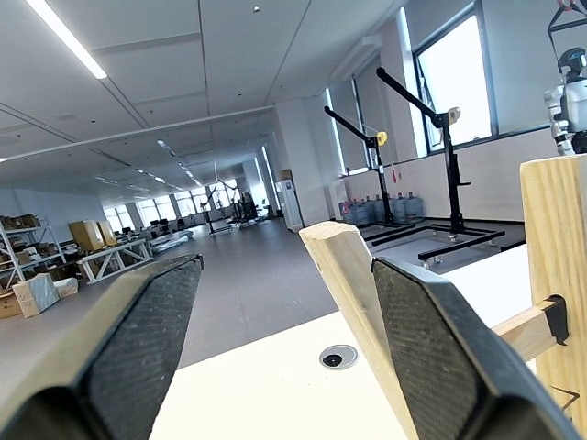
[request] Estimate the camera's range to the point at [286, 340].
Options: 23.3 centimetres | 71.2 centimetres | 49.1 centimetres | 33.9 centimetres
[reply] 49.1 centimetres
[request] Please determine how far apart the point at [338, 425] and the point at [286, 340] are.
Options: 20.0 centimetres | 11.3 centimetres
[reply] 20.0 centimetres
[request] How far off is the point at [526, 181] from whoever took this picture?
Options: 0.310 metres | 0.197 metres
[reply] 0.197 metres
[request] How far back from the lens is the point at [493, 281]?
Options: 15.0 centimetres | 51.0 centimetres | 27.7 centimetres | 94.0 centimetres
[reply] 51.0 centimetres
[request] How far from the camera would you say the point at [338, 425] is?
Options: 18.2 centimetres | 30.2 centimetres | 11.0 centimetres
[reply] 30.2 centimetres
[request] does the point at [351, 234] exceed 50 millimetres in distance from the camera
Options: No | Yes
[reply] Yes
